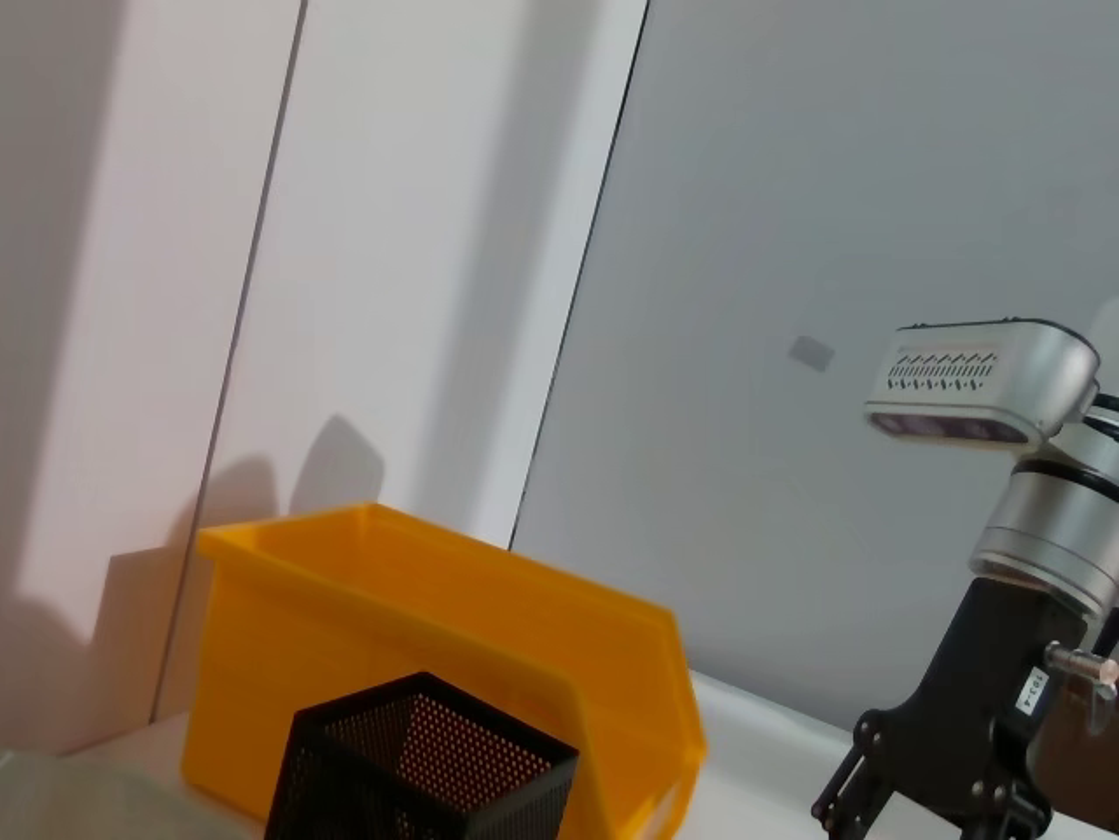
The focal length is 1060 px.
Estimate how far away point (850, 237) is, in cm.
78.6
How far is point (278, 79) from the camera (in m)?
0.467
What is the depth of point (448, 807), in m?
0.312
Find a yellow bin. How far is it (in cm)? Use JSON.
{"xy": [352, 599], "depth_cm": 43.7}
